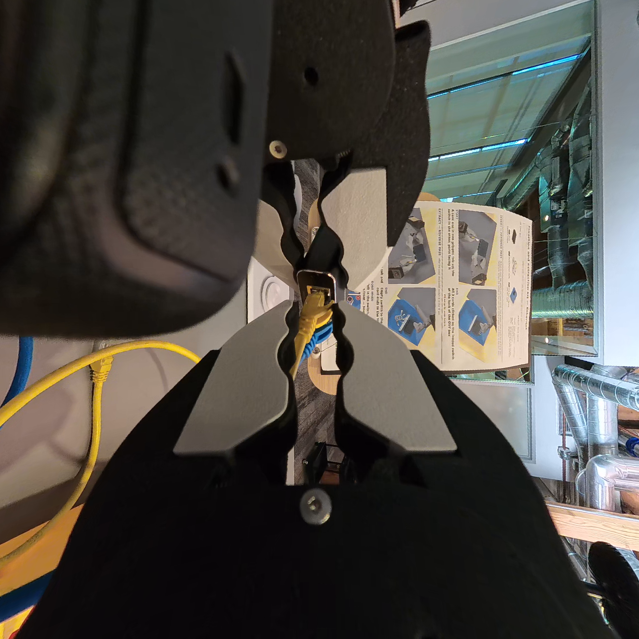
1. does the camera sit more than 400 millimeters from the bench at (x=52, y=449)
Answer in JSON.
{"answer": false}
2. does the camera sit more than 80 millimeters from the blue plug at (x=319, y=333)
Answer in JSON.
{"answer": true}
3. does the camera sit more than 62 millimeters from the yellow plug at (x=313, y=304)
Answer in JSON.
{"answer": true}
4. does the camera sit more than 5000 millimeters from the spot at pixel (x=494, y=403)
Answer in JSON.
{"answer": false}
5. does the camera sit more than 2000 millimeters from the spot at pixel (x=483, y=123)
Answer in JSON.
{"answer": true}
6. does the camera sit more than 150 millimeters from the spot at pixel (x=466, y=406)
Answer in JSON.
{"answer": false}
